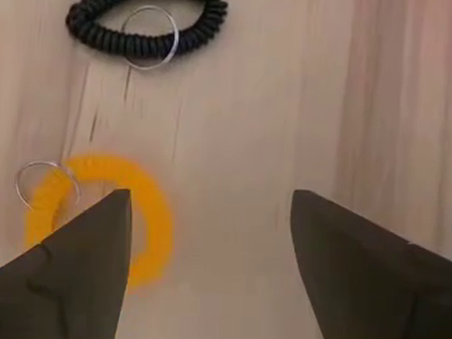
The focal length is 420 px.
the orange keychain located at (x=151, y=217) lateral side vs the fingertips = left
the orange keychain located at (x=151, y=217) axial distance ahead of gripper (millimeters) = 46
